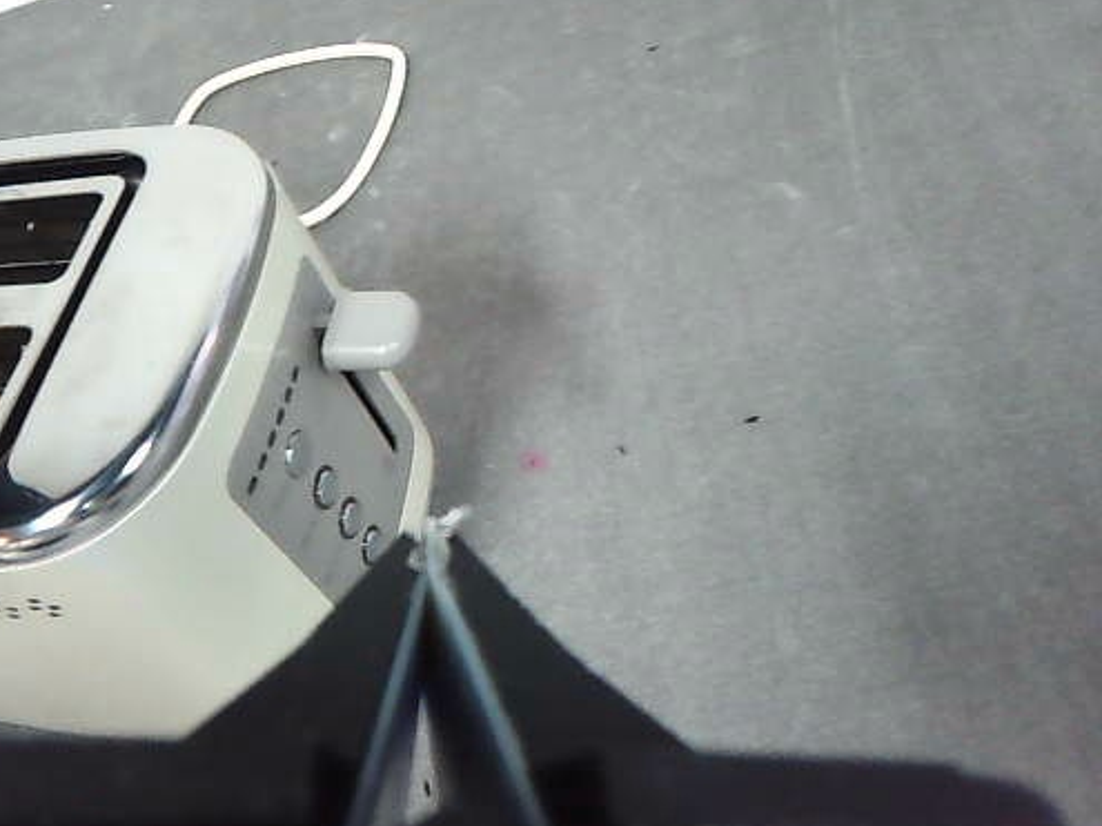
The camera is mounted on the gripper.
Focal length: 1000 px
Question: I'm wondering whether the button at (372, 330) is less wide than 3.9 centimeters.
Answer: yes

